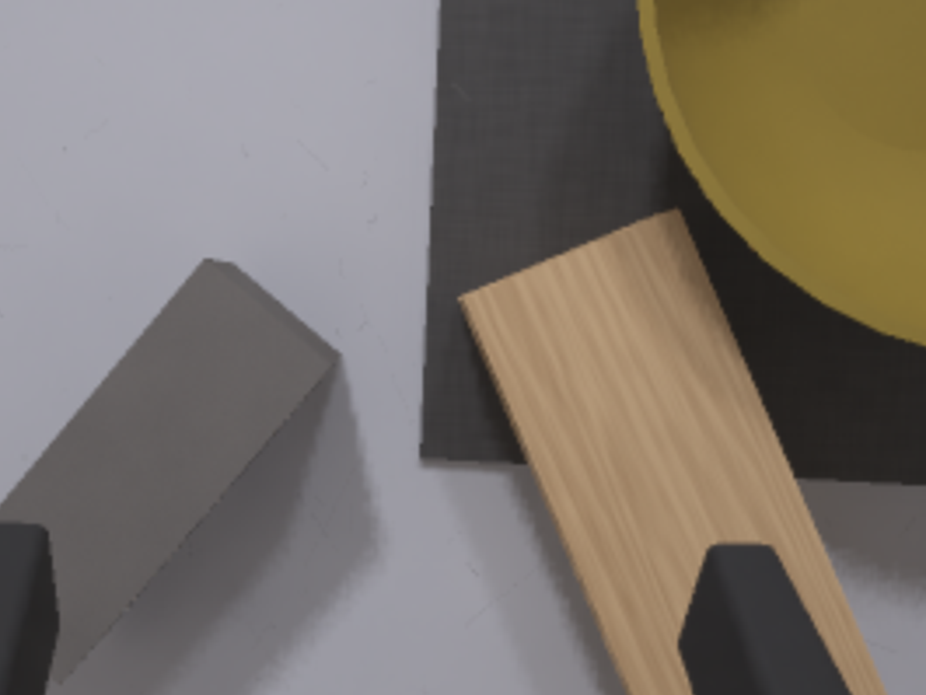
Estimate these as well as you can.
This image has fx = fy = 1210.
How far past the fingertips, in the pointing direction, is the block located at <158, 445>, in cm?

around 10.4 centimetres

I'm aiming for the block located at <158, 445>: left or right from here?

left

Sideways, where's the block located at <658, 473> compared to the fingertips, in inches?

right by 2.7 inches

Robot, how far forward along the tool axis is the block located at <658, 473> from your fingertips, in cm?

around 10.4 centimetres

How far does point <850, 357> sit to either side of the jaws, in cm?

right by 11.9 centimetres

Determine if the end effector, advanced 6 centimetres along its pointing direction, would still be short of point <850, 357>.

yes

